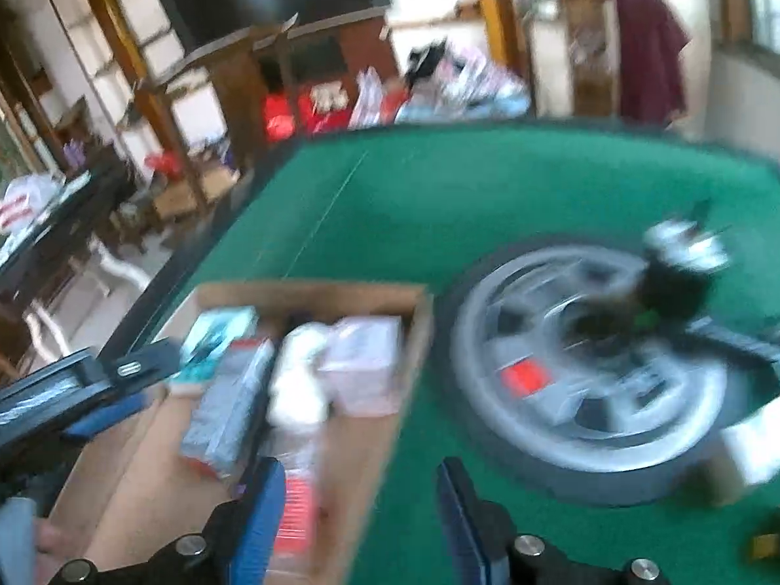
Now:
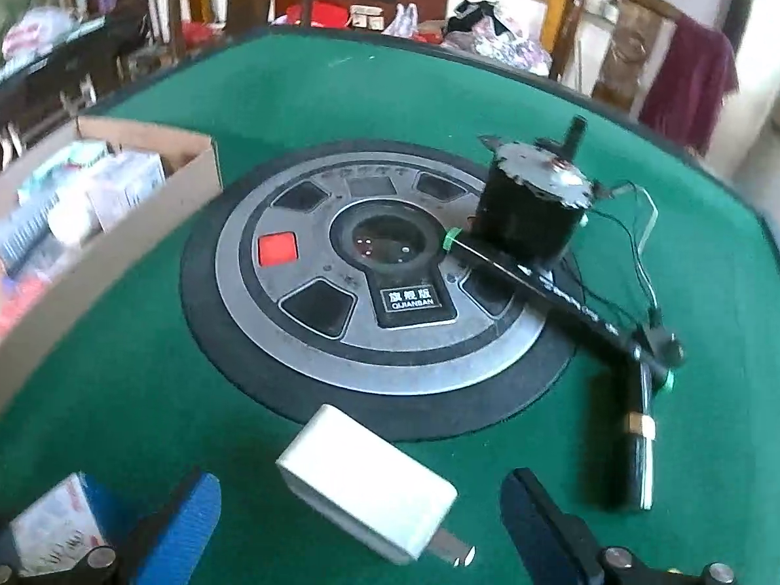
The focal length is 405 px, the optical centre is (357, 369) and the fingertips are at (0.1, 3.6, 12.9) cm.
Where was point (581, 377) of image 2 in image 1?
[750, 389]
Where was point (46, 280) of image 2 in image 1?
[308, 475]
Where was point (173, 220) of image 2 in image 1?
[412, 378]
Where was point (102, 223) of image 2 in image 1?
[344, 400]
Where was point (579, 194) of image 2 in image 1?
[714, 256]
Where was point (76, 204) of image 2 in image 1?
[302, 388]
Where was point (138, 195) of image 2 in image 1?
[394, 366]
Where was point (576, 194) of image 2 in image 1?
[713, 257]
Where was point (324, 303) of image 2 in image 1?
[591, 411]
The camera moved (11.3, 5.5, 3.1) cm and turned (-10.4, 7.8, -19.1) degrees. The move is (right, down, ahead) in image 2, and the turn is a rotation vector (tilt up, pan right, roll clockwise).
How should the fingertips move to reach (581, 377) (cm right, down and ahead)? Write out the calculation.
Match in image 1: (750, 389)
Lens distortion: too large to triangulate
Depth ≈ 17.5 cm
Right of the camera ≈ 10.8 cm
Down from the camera ≈ 0.4 cm
Offset = (right, down, depth) − fingertips = (10.8, 0.4, 17.5) − (0.1, 3.6, 12.9) = (10.7, -3.2, 4.6) cm
Between the fingers? no
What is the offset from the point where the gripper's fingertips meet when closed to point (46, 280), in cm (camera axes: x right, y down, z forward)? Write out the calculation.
Match in image 1: (308, 475)
Lens distortion: too large to triangulate
Depth ≈ 17.7 cm
Right of the camera ≈ -17.9 cm
Down from the camera ≈ -5.1 cm
Offset = (right, down, depth) − fingertips = (-17.9, -5.1, 17.7) − (0.1, 3.6, 12.9) = (-18.0, -8.7, 4.8) cm
Between the fingers? no
